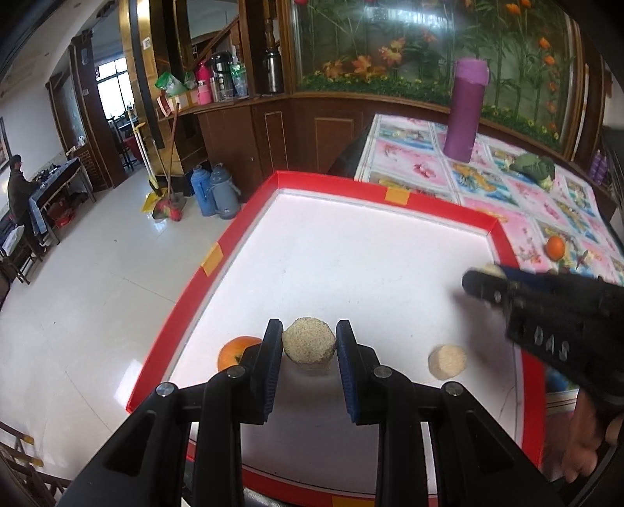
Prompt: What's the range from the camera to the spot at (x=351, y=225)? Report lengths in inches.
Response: I'd say 9.1 inches.

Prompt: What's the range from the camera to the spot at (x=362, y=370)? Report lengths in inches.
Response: 3.1 inches from the camera.

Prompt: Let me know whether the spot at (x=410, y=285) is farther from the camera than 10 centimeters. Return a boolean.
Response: True

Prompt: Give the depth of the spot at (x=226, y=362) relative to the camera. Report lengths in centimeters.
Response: The spot at (x=226, y=362) sits about 11.4 centimeters away.

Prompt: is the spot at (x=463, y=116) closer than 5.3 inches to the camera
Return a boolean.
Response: False

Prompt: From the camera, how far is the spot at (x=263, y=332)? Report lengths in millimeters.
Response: Somewhere near 158 millimeters.

